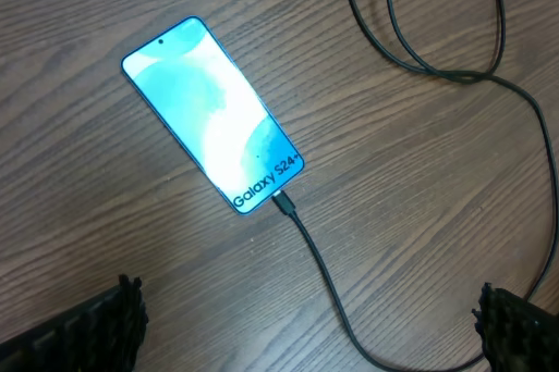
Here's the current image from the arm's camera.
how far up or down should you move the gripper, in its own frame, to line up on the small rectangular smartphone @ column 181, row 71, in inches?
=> Up: 0.9 in
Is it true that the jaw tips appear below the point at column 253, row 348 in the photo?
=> No
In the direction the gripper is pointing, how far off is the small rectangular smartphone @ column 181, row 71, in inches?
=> 8.7 in
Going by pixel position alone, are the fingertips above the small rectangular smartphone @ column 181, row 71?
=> No
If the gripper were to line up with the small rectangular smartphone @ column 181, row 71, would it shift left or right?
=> Left
